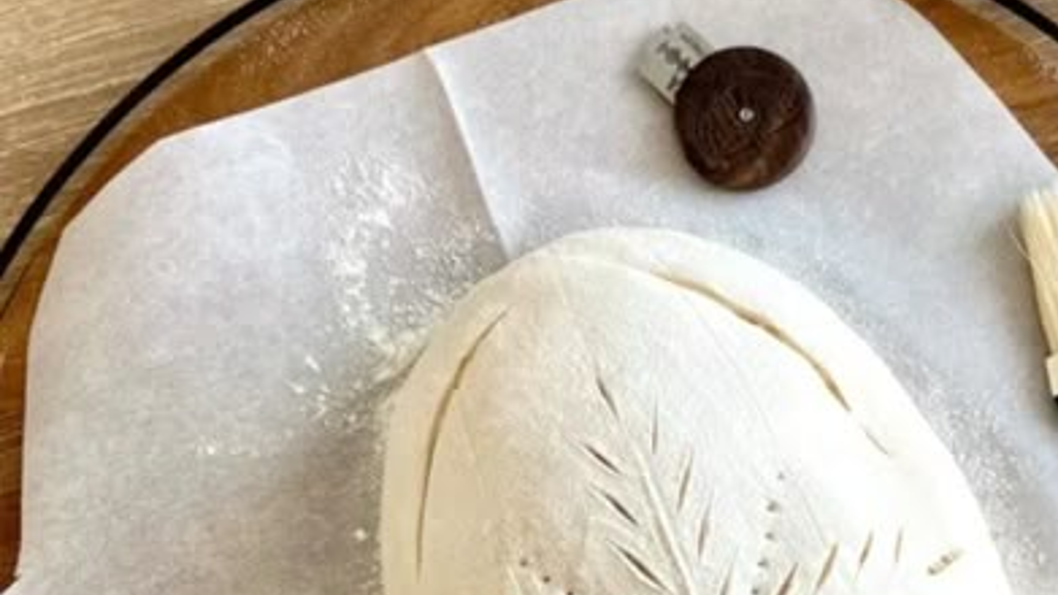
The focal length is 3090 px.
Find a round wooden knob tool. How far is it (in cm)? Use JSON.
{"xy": [745, 117], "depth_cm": 91.1}
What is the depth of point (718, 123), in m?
0.911
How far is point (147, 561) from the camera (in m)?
0.892
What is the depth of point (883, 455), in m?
0.875
